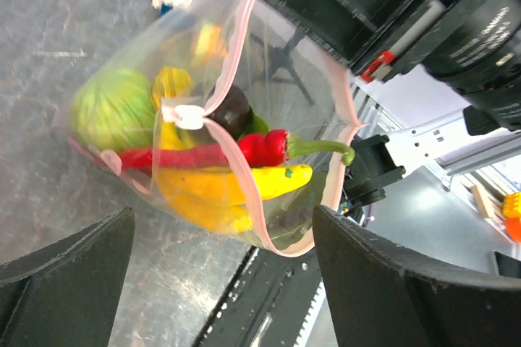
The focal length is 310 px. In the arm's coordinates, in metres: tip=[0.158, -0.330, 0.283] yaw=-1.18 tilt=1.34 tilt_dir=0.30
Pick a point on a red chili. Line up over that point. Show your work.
Red chili: pixel (276, 147)
Where the gripper would land: (138, 279)
Offset right in the image ≈ 0.045 m
Offset up in the image ≈ 0.056 m
Image right, in the arm's axes = (cos(yaw), sin(yaw)) = (cos(-1.18), sin(-1.18)) = (0.381, -0.925)
Image up, in the arm's axes = (-sin(yaw), cos(yaw)) = (0.925, 0.381)
Move = offset right * image right + offset up * image up = 0.045 * (0.381, -0.925) + 0.056 * (0.925, 0.381) = (0.069, -0.020) m
Target = tip + move = (0.158, -0.330) + (0.069, -0.020) = (0.227, -0.350) m
Length of the move = sqrt(0.069^2 + (-0.020)^2) = 0.072 m
Lined up already (within 0.02 m)? 0.072 >= 0.02, so no
